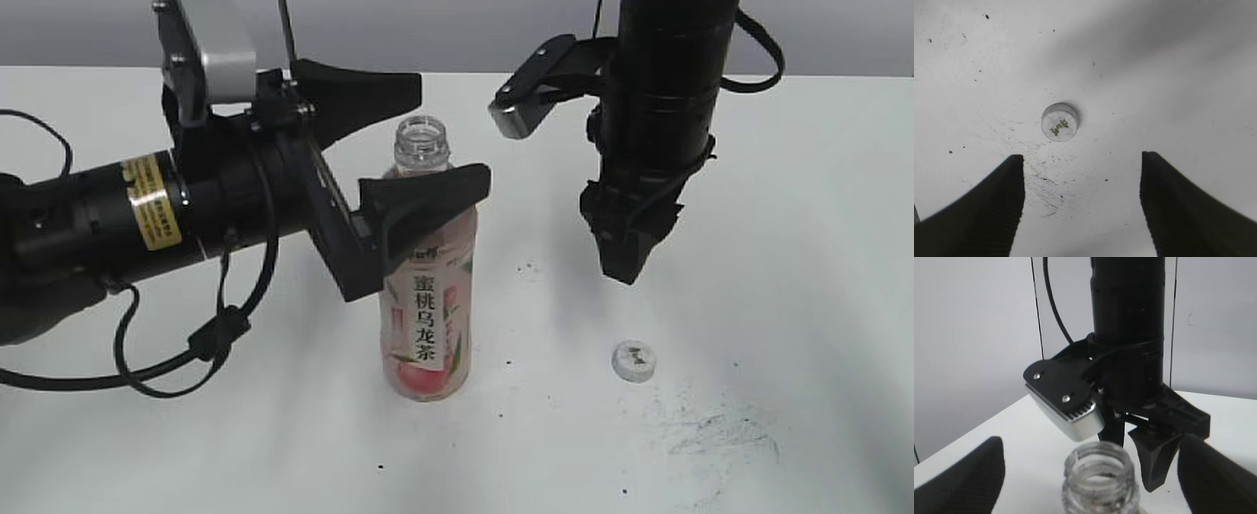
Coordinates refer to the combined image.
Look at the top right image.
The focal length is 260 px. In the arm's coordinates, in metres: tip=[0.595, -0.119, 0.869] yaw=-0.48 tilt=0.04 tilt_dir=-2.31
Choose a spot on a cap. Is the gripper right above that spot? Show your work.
Cap: pixel (1060, 121)
Spot straight below the gripper: (1083, 97)
Error right in the image ≈ -0.018 m
Error up in the image ≈ -0.016 m
Image right, in the arm's axes = (cos(yaw), sin(yaw)) = (cos(-0.48), sin(-0.48)) = (0.887, -0.462)
Image up, in the arm's axes = (-sin(yaw), cos(yaw)) = (0.462, 0.887)
Move = error right * image right + error up * image up = -0.018 * (0.887, -0.462) + (-0.016) * (0.462, 0.887) = (-0.023, -0.006) m
New position = tip + move = (0.595, -0.119) + (-0.023, -0.006) = (0.572, -0.125) m
Length of the move = sqrt((-0.023)^2 + (-0.006)^2) = 0.024 m
Lined up (within 0.02 m)? 0.024 >= 0.02, so no
